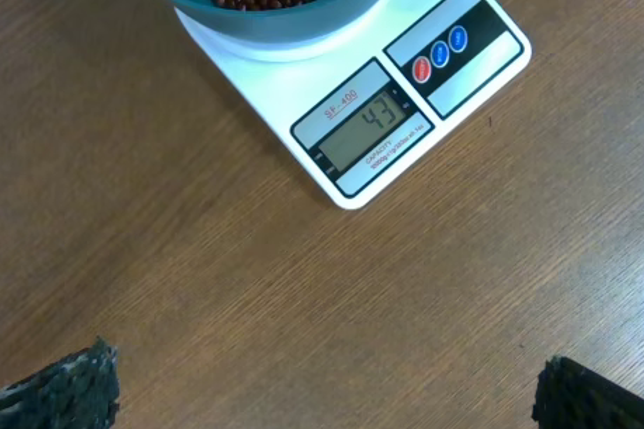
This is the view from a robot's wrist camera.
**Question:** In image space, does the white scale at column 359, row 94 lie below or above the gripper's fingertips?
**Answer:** Above.

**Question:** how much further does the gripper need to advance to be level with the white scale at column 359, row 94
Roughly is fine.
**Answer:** Approx. 20 centimeters.

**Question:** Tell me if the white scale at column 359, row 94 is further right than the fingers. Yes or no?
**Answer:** Yes.

